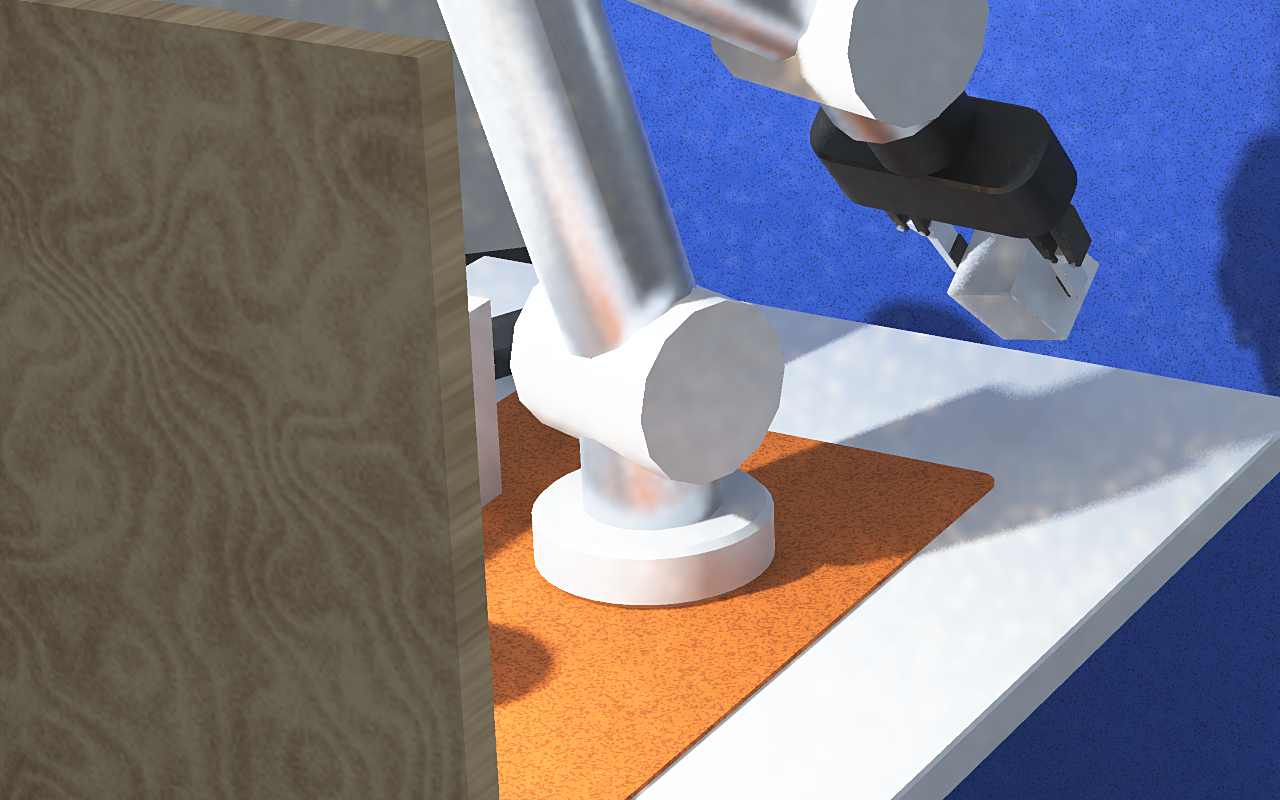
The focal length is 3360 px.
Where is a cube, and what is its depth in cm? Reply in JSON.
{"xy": [1015, 289], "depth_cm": 195.3}
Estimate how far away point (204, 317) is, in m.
1.233
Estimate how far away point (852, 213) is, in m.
2.317
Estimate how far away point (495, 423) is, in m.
1.927
